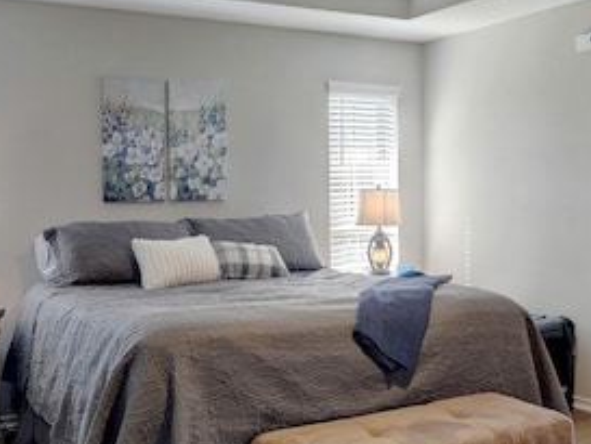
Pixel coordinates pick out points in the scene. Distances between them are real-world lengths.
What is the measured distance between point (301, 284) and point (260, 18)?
6.40 ft

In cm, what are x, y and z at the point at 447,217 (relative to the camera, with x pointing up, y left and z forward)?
(3, -114, 585)

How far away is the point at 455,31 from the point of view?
5562 mm

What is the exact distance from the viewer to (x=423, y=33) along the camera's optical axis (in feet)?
18.5

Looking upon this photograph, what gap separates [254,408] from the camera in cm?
290

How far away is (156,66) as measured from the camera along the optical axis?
16.3ft

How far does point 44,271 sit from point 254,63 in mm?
1946

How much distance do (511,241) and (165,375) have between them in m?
3.17

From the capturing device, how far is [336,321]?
124 inches

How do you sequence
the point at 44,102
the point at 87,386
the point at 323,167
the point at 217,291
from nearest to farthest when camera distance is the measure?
the point at 87,386 < the point at 217,291 < the point at 44,102 < the point at 323,167

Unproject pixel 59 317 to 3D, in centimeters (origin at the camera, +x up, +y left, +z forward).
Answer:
(-44, 109, 370)

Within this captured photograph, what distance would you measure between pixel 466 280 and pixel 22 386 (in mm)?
3084

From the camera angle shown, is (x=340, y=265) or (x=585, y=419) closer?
(x=585, y=419)

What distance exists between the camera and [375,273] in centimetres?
531

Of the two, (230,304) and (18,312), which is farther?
(18,312)

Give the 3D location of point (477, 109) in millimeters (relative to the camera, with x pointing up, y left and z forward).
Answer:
(801, -1295, 5509)

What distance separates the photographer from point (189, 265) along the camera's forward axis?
4243 millimetres

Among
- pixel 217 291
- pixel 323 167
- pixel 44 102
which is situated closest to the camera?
pixel 217 291

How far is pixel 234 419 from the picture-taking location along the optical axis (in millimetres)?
2857

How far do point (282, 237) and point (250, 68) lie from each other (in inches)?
48.2

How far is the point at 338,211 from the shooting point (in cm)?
572

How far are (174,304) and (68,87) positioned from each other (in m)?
1.91

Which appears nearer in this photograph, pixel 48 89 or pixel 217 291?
pixel 217 291
